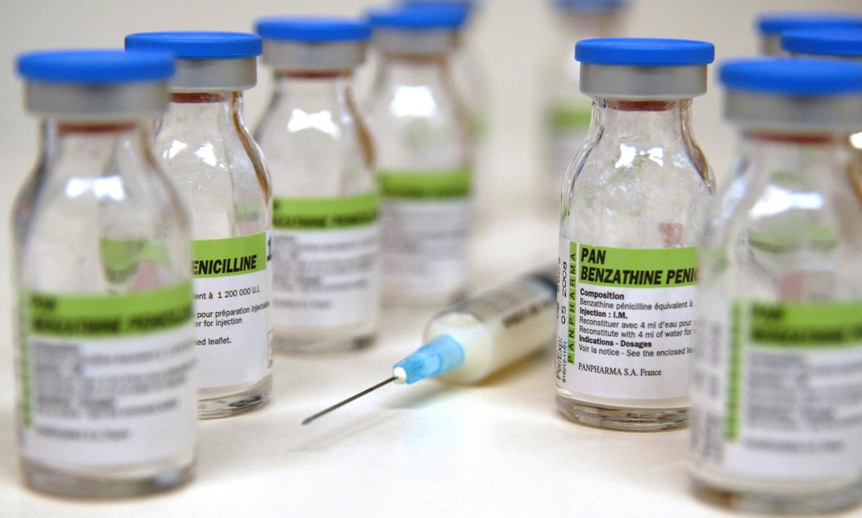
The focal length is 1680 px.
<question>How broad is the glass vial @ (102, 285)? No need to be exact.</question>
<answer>About 0.02 m</answer>
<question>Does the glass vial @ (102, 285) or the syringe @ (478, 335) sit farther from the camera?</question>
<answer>The syringe</answer>
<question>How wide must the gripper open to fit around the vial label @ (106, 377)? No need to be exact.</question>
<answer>About 0.03 m</answer>
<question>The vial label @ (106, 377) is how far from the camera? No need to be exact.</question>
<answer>About 0.22 m</answer>
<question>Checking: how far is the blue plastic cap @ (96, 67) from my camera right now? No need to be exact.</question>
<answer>About 0.22 m</answer>
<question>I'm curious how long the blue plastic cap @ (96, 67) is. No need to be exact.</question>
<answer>About 0.02 m</answer>
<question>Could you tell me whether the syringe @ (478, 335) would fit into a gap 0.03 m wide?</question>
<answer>Yes</answer>
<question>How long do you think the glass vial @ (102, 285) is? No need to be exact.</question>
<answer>About 0.06 m</answer>
